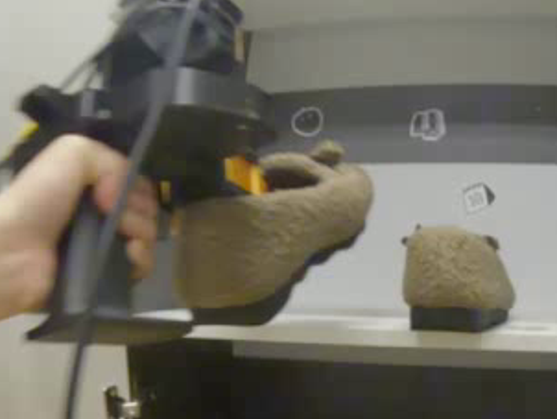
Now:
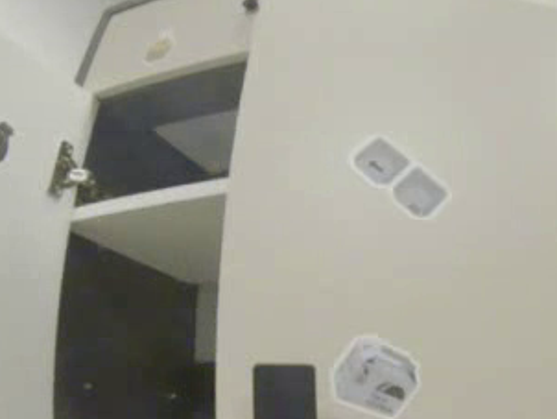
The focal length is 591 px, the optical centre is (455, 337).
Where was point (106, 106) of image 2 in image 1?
out of view
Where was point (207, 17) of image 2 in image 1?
out of view
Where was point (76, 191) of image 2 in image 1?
out of view
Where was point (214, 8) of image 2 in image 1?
out of view
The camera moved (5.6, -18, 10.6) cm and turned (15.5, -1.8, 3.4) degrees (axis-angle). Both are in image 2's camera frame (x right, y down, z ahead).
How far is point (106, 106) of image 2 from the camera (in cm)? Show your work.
Match in image 1: out of view, so can't triangulate
Depth ~ 51.0 cm
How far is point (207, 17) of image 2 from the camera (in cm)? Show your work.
Match in image 1: out of view, so can't triangulate
Depth ~ 49.3 cm
